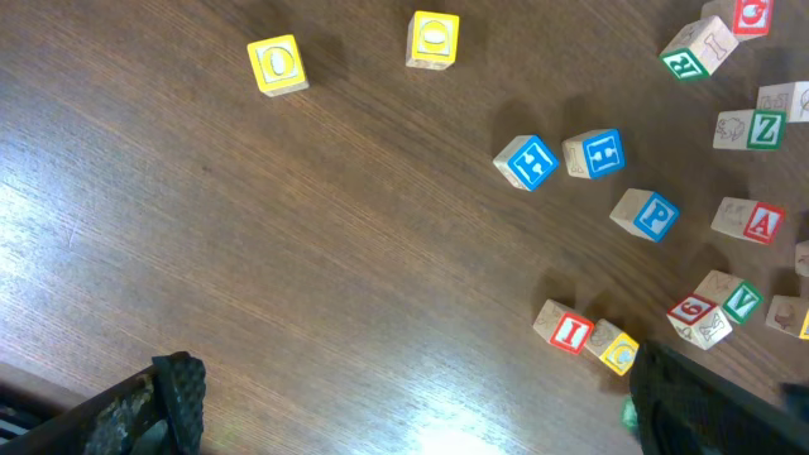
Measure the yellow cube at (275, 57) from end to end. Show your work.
Actual size ≈ 3.4 cm
Edge pixels: (270, 38), (284, 92)
Apparent size = √((284 − 270)² + (92 − 38)²) = 56 px
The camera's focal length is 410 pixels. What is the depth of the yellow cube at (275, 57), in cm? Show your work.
Depth = focal length × actual size / apparent size = 410 × 3.4 / 56 = 24.9 cm
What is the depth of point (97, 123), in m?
0.28
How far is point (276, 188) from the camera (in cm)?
30.8
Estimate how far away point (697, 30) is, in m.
0.30
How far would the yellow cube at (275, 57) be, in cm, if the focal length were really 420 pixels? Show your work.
Depth = focal length × actual size / apparent size = 420 × 3.4 / 56 = 25.5 cm
